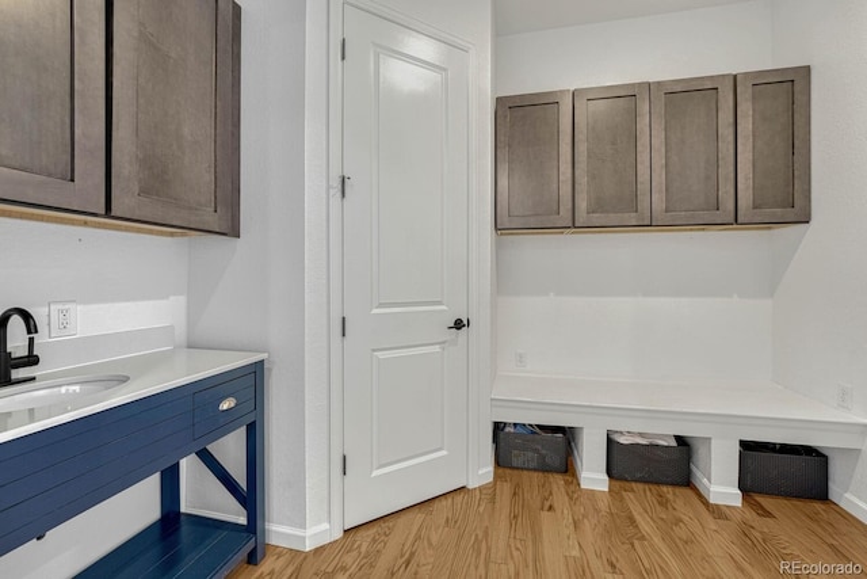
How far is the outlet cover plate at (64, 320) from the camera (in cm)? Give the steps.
Edges: (62, 301), (62, 337)
True size ≈ 12.5 cm
Apparent size = 337 − 301 = 36 px
Focal length ≈ 420 px
Depth = focal length × true size ÷ apparent size = 420 × 12.5 ÷ 36 = 145.8 cm
